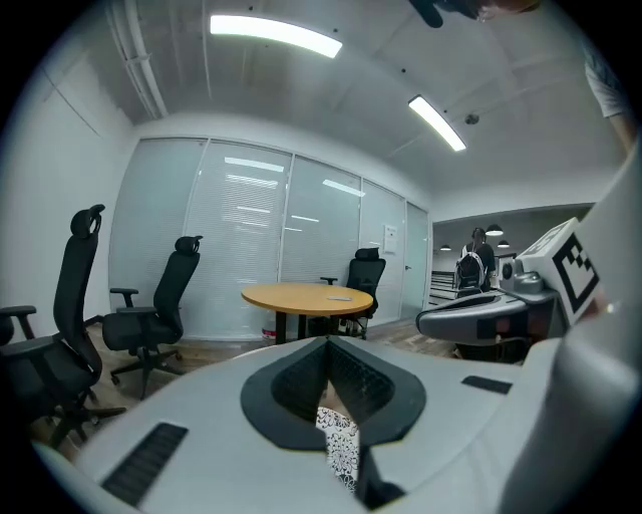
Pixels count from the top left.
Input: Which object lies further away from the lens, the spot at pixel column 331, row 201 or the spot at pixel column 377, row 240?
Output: the spot at pixel column 377, row 240
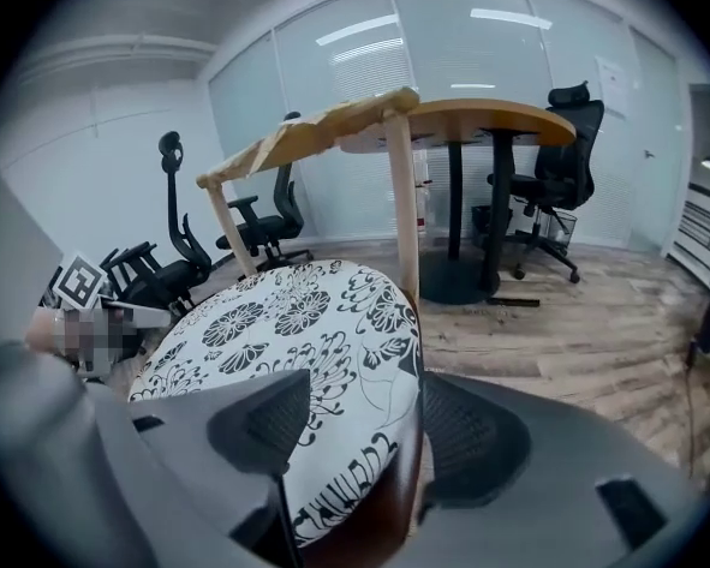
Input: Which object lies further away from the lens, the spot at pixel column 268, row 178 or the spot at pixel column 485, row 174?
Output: the spot at pixel column 268, row 178
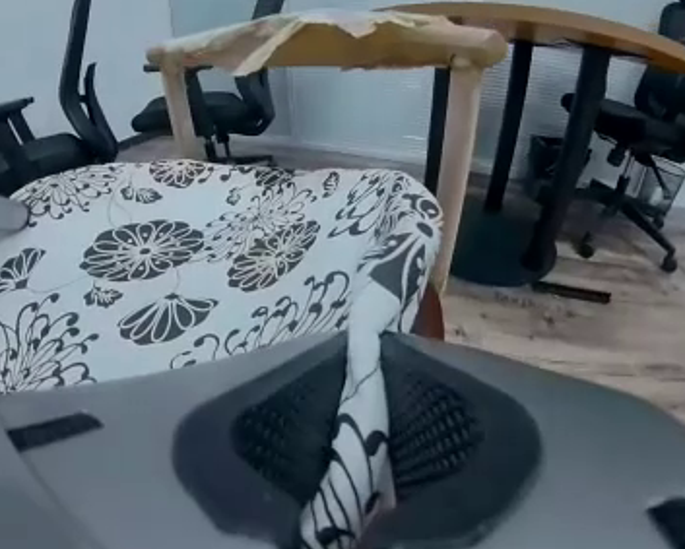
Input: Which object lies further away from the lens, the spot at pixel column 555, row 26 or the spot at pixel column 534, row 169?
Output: the spot at pixel column 534, row 169
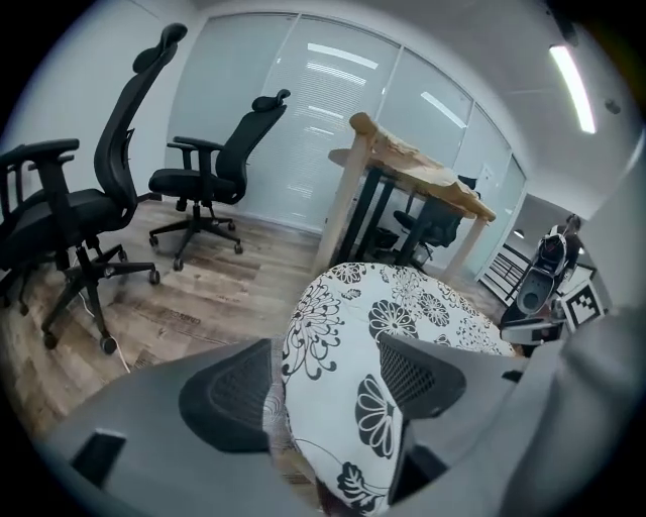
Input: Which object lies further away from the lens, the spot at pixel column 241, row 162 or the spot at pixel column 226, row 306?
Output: the spot at pixel column 241, row 162
